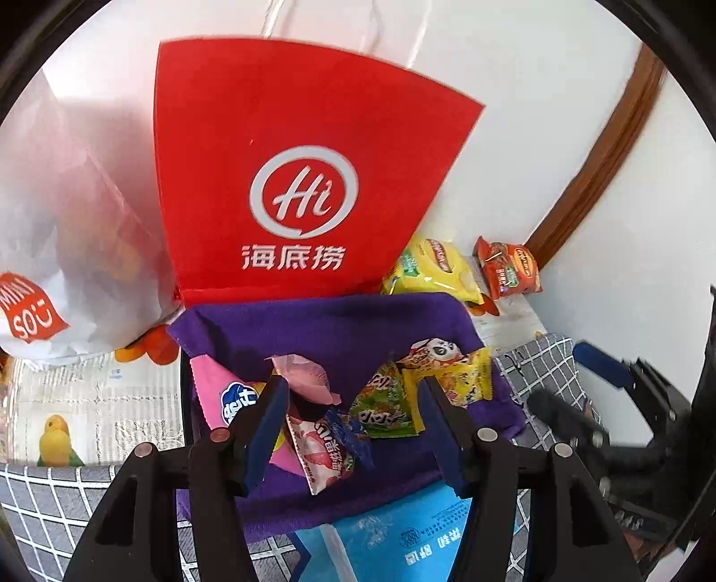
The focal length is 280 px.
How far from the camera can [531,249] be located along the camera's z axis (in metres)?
0.550

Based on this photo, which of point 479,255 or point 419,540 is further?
point 479,255

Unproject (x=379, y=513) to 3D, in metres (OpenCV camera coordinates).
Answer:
(0.019, 0.142, 0.155)

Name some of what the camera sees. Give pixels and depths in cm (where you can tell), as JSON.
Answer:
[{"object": "red paper bag", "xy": [291, 179], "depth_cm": 18.0}, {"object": "orange chip bag", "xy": [510, 273], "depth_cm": 46.0}, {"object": "white plastic bag", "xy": [67, 224]}, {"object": "purple towel", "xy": [322, 327], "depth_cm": 30.1}, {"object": "yellow chip bag", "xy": [430, 269], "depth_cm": 37.3}, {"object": "pale pink packet", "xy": [309, 376], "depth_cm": 22.6}]

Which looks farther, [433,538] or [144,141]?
[144,141]

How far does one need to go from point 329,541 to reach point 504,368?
0.313 meters

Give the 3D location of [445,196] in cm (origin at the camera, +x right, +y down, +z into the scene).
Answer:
(14.1, -17.4, 37.8)

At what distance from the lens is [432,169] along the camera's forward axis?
0.197 metres

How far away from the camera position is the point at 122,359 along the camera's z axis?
20.9 cm

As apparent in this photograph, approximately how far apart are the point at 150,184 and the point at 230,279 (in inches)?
5.59

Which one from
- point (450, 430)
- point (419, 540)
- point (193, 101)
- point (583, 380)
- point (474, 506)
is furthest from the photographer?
point (583, 380)

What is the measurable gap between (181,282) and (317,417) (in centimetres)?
17.4

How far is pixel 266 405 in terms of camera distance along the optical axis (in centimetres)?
9.2

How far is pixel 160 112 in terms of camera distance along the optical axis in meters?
0.101

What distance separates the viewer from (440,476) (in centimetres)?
19.7

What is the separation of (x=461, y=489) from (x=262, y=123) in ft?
0.669

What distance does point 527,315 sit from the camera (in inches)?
18.52

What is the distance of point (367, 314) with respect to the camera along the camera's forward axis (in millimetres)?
320
